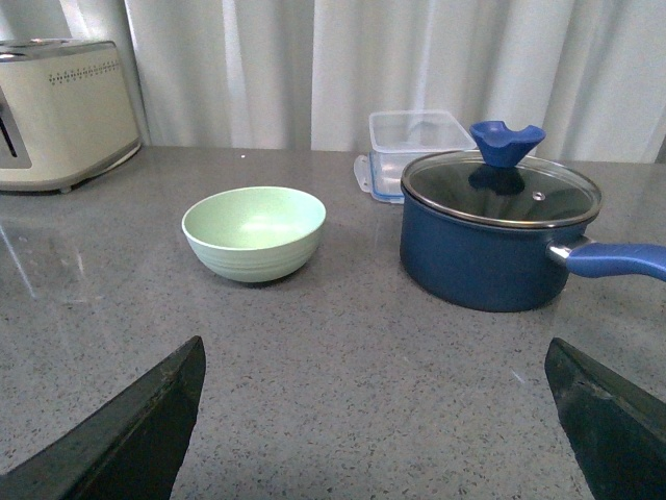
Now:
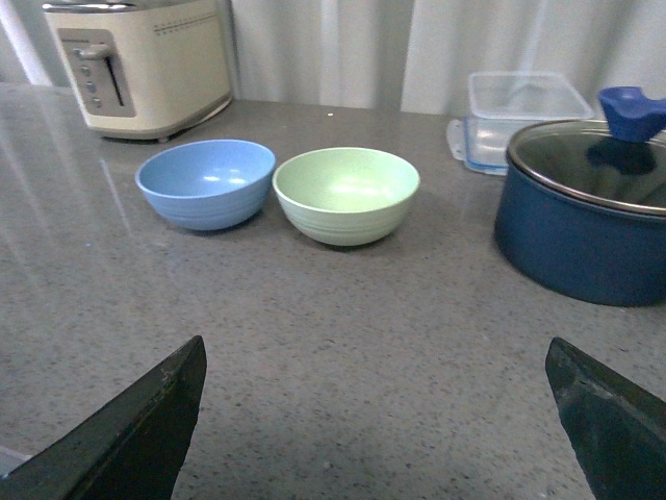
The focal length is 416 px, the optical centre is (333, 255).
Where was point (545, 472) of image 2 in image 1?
[457, 473]
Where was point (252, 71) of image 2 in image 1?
[160, 117]
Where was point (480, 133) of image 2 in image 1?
[383, 167]
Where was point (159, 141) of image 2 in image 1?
[61, 191]
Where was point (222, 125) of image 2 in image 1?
[131, 172]
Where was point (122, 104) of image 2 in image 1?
[15, 155]
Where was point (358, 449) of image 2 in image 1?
[279, 482]
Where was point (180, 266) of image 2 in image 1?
[86, 319]
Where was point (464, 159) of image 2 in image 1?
[371, 191]
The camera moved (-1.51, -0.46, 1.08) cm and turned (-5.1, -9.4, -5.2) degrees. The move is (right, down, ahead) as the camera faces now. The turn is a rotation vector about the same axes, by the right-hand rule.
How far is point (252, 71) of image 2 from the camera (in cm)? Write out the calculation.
Match in image 1: (160, 117)
Lens distortion: small
Corrected for the turn = (160, 117) rotated by (5.1, 9.4, 5.2) degrees = (245, 71)
Parallax in x = 245 - 252 = -7 px, too small to triangulate
Depth ≈ 74.6 cm
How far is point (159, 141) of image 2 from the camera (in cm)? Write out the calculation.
Match in image 1: (61, 191)
Lens distortion: small
Corrected for the turn = (61, 191) rotated by (5.1, 9.4, 5.2) degrees = (153, 140)
Parallax in x = 153 - 159 = -6 px, too small to triangulate
Depth ≈ 60.8 cm
